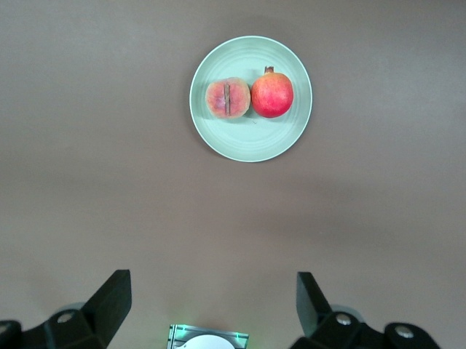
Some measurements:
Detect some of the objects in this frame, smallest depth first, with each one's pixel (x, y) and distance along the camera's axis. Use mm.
red pomegranate: [272, 94], 469 mm
peach: [228, 97], 472 mm
light green plate: [251, 137], 555 mm

